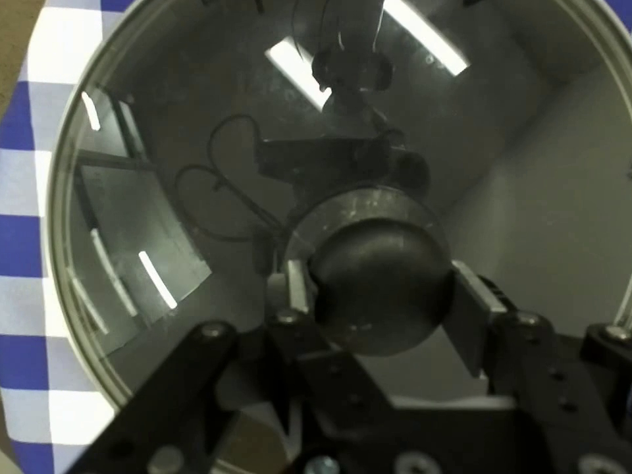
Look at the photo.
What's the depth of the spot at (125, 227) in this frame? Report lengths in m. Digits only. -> 0.20
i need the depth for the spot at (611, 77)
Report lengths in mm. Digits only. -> 194
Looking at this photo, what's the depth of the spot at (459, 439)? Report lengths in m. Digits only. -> 0.09
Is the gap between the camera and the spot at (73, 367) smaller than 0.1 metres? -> no
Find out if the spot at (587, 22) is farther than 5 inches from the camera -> yes
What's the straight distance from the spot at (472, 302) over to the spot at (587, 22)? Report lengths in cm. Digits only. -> 12
